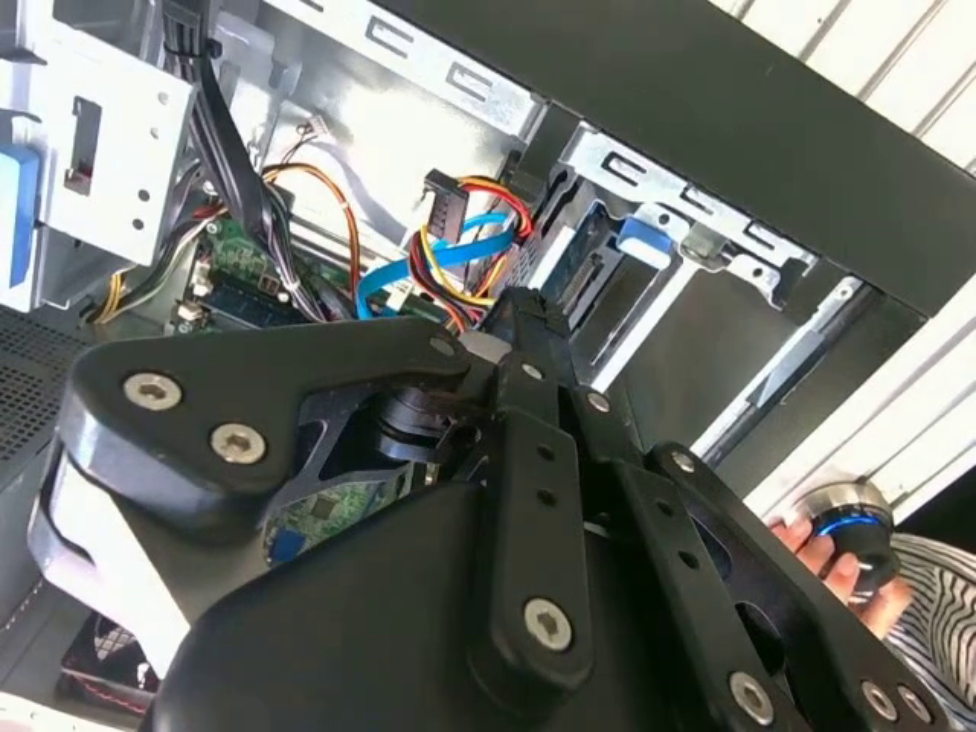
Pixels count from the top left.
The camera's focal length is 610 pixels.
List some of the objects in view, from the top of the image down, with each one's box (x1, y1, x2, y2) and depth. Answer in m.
- black cable bundle: [163, 0, 329, 322], 0.236 m
- metal drive bracket: [0, 0, 192, 265], 0.161 m
- metal drive bracket: [561, 124, 817, 268], 0.163 m
- colored wire cable: [265, 163, 361, 302], 0.311 m
- black cable connector: [424, 169, 470, 244], 0.195 m
- colored wire cable: [459, 177, 534, 239], 0.205 m
- green circuit board: [203, 220, 444, 322], 0.344 m
- green circuit board: [265, 467, 415, 552], 0.454 m

